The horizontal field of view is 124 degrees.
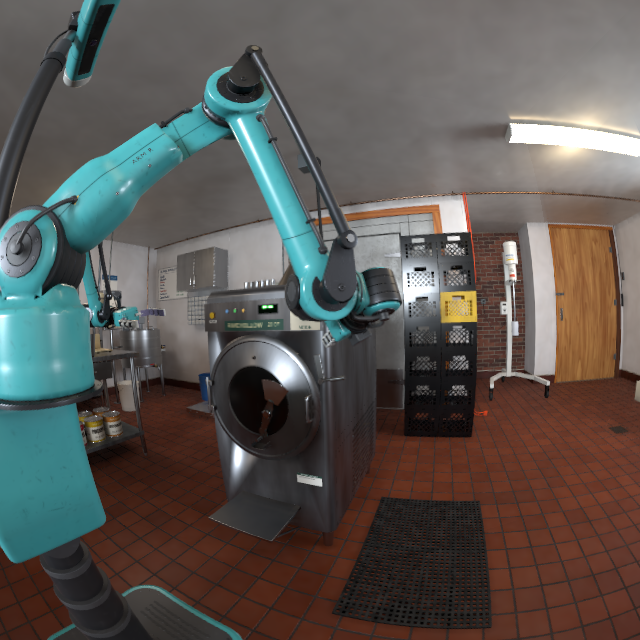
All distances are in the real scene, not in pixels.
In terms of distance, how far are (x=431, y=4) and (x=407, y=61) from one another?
42.1 centimetres

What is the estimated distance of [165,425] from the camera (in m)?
2.791

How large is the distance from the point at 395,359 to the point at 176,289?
11.974ft

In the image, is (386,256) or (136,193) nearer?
(136,193)

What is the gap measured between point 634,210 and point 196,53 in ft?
17.018

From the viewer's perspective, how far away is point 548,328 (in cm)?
354.2

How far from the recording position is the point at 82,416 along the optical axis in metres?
1.717

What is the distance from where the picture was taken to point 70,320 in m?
0.243

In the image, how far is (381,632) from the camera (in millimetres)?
608

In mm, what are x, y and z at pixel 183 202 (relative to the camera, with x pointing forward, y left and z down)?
(2943, 1559, -1342)

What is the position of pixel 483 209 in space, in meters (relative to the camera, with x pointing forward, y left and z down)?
(3.326, -2.175, -1.470)

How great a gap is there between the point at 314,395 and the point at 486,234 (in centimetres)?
466.3

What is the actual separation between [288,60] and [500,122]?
1517 mm

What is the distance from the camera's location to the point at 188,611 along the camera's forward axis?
521mm

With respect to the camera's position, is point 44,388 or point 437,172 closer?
point 44,388

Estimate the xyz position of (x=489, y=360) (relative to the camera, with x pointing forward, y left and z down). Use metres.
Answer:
(4.379, -2.853, 0.682)

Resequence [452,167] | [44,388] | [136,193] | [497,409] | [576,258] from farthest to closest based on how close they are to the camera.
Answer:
[576,258]
[497,409]
[452,167]
[136,193]
[44,388]

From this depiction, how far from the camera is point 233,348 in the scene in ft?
4.014

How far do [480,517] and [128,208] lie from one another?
1873 millimetres

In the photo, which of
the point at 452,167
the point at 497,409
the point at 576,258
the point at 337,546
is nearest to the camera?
the point at 337,546

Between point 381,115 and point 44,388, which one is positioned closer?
point 44,388

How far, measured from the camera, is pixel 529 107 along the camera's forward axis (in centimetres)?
125.4

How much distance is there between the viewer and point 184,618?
48.8 cm
